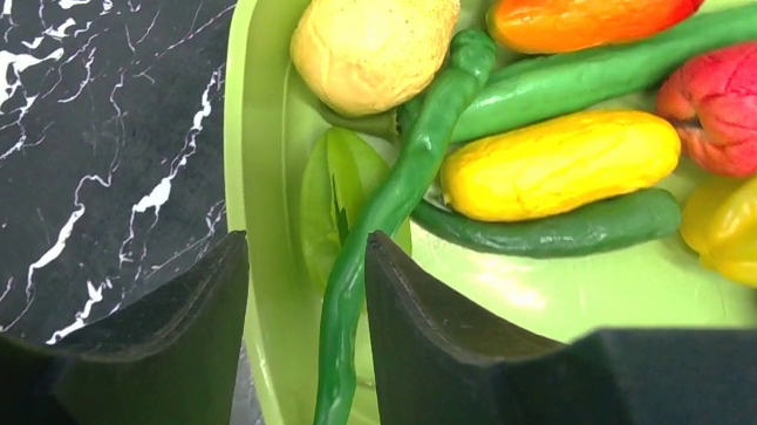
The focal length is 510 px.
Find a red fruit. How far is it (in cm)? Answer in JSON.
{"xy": [732, 97], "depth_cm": 23.7}
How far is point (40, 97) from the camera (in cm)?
31.7
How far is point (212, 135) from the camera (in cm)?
30.9
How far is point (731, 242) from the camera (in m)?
0.246
